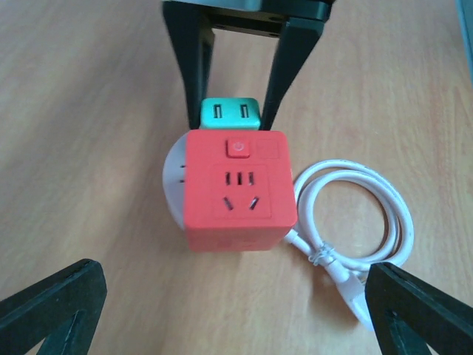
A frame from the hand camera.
In the image from the wrist camera, what shift lines the gripper up on the small green USB plug? (in centimetres)
0.5 to the left, then 2.5 up

Work out how far the gripper fingertips are from the red cube adapter. (in centimetres) Digits only.
6.4

